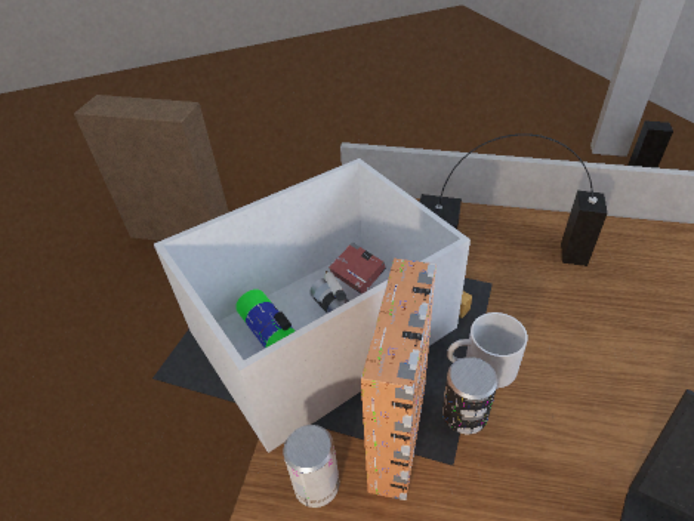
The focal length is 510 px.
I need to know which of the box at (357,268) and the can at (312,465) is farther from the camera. the box
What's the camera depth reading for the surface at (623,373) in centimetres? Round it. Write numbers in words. eighty-six centimetres
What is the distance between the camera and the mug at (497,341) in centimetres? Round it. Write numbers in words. ninety centimetres
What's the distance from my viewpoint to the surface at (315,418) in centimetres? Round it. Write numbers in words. eighty-three centimetres
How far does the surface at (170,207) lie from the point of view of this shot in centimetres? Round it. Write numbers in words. two hundred twenty centimetres
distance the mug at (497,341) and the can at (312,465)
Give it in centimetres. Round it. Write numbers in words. forty-one centimetres
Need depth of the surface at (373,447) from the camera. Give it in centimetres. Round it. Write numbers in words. sixty-four centimetres
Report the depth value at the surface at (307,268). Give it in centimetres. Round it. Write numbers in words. one hundred six centimetres
